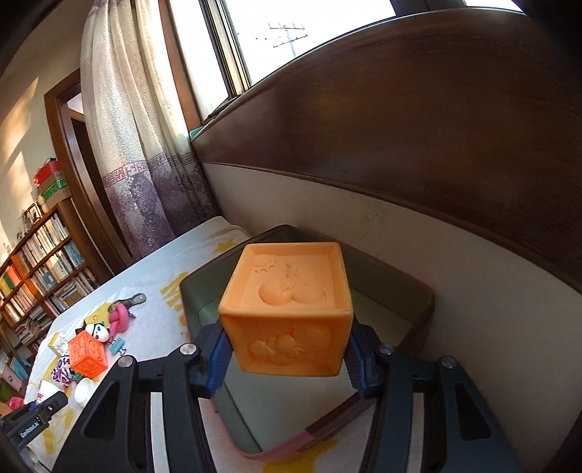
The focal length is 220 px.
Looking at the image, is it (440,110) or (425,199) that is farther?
(425,199)

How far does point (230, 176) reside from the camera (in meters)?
0.54

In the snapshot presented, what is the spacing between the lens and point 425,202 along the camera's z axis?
4.32 inches

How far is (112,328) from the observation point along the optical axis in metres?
0.29

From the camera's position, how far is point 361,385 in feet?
0.21

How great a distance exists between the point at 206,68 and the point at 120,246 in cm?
166.9

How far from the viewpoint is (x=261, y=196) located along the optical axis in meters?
0.40

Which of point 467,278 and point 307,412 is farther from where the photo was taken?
point 307,412

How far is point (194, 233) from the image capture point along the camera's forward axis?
59.7 cm

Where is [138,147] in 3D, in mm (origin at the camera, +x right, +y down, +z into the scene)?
(-597, -406, 693)

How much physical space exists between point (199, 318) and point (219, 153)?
1.307 feet

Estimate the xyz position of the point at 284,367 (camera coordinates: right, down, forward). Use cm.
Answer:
(0.0, 5.9, 9.9)

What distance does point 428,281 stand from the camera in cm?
14.6

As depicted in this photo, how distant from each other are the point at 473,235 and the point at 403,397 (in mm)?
101

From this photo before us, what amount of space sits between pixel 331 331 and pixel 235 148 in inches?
14.50

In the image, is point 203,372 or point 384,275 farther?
point 384,275

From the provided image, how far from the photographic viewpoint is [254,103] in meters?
0.22

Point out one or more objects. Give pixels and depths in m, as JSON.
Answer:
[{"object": "pale orange cube", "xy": [287, 309], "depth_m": 0.086}, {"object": "dark wooden panel", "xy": [418, 120], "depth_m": 0.086}, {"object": "open tin", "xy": [424, 291], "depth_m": 0.148}]
